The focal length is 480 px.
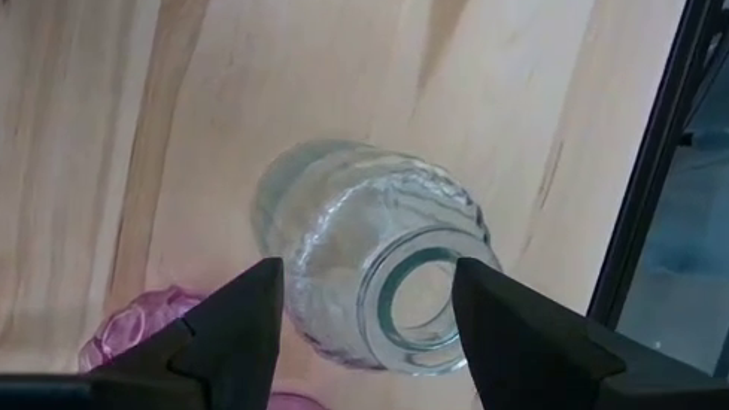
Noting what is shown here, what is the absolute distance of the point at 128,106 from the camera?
0.164 metres

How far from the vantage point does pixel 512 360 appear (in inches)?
3.21

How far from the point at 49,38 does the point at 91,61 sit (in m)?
0.014

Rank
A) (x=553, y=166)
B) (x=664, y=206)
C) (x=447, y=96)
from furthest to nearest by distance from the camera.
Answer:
(x=664, y=206) > (x=553, y=166) > (x=447, y=96)

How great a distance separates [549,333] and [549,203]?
16.9 centimetres

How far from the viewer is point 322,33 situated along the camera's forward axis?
179mm

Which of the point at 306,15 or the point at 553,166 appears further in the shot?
the point at 553,166

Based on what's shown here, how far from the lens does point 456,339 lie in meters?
0.121

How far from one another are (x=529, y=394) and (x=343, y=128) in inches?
5.23

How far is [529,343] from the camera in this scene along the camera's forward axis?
0.076 meters

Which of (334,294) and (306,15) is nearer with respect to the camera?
(334,294)

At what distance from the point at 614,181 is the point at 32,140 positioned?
0.248 metres

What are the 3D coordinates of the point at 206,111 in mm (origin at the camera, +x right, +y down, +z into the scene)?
(-58, -34, 172)

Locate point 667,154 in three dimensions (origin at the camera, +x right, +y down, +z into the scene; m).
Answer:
(0.148, -0.025, 0.246)

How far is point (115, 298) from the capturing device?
17.8cm

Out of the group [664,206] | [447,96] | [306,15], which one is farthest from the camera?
[664,206]

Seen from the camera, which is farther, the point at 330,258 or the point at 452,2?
the point at 452,2

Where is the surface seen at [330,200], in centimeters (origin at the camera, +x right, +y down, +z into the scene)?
(-0.9, -0.1, 12.6)

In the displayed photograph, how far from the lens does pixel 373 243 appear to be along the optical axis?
115mm

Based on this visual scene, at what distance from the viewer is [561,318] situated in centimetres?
7.8

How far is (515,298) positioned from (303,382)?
149 millimetres

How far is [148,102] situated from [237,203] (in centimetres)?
4.9

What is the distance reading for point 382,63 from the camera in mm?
189
